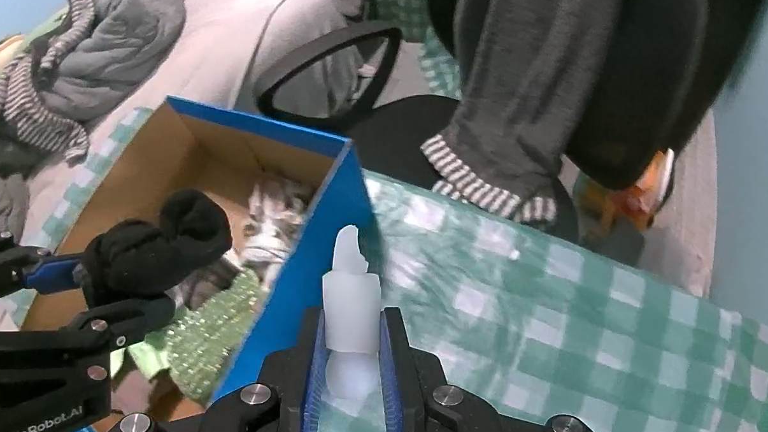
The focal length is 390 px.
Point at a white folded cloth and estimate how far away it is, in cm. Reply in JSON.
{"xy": [348, 307], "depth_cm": 11.4}
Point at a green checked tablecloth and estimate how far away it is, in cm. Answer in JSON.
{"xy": [590, 352], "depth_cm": 27.5}
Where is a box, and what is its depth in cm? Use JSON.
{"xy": [303, 269], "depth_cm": 27.2}
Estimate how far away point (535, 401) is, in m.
0.27
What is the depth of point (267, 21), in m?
1.02
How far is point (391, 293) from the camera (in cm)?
33.6
